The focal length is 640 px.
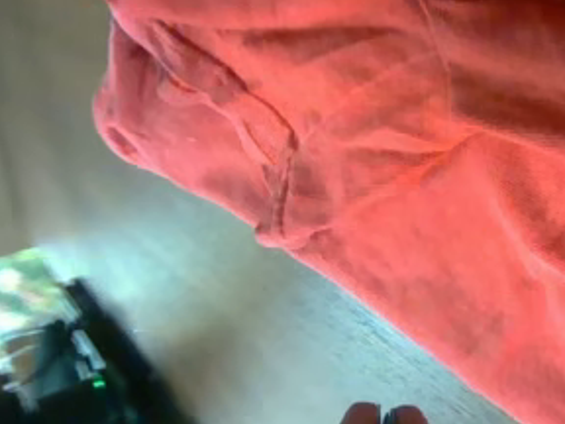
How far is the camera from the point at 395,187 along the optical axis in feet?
0.587

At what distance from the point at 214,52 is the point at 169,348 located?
0.994ft

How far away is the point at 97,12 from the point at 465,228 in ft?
1.074

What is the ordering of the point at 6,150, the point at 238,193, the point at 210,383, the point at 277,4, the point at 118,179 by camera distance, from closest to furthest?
the point at 277,4 < the point at 238,193 < the point at 210,383 < the point at 118,179 < the point at 6,150

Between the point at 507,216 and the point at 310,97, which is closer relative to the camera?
the point at 507,216

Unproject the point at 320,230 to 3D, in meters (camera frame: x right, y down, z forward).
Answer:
(0.013, 0.006, 0.211)

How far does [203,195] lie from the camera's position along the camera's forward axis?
29.3 centimetres

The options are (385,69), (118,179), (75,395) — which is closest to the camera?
(385,69)

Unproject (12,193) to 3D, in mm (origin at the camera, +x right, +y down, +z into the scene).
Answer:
(-392, -28, 1013)

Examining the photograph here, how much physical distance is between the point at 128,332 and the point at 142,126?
350mm

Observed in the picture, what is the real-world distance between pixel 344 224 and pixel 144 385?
1.418 feet

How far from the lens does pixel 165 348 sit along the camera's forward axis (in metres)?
0.502

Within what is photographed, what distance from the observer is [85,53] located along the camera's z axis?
0.466m

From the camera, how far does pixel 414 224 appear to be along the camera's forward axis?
180mm

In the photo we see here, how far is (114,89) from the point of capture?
290 millimetres

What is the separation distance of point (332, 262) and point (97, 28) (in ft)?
0.915

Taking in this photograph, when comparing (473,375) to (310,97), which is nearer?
(473,375)

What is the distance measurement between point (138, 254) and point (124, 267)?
5.5 centimetres

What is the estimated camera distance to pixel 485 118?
137mm

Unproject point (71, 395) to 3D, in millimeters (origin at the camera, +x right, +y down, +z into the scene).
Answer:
(-169, 150, 554)

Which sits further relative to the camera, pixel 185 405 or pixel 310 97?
pixel 185 405

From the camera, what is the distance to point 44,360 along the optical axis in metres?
0.636

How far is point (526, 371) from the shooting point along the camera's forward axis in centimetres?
15.8
